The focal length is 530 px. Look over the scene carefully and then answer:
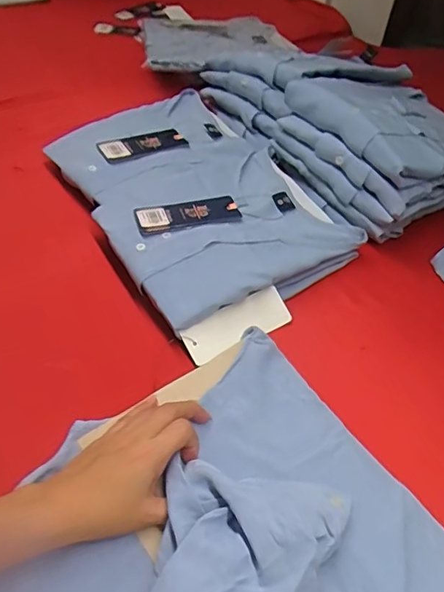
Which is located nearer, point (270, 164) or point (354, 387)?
point (354, 387)

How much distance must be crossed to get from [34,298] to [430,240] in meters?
0.515

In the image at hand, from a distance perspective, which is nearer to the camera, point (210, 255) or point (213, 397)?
point (213, 397)

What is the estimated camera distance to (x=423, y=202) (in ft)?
2.093

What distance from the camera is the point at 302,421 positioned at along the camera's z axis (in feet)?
1.596

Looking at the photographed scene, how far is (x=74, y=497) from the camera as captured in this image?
39.0cm

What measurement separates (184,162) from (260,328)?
295mm

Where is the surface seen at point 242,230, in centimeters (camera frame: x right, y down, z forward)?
(2.4, -7.7, 61.8)

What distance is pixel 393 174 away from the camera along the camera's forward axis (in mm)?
576

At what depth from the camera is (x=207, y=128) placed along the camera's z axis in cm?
78.9

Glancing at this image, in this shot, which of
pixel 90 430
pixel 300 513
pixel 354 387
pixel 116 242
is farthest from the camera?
pixel 116 242

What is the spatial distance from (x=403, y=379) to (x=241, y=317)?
181mm

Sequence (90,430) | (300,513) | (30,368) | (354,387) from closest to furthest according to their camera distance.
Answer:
(300,513)
(90,430)
(354,387)
(30,368)

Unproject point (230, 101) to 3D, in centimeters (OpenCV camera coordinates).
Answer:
(1.3, -31.1, 84.2)

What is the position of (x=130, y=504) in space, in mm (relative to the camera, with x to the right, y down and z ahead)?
(-70, 159, 402)

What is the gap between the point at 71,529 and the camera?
38.5 cm

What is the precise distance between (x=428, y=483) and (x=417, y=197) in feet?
1.058

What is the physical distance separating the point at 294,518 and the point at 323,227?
0.363 m

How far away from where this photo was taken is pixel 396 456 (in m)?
0.513

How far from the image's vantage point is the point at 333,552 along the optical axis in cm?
39.2

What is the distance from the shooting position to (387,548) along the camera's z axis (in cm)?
40.1

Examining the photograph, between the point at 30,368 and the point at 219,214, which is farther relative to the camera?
the point at 30,368

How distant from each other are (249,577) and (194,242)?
1.132 feet
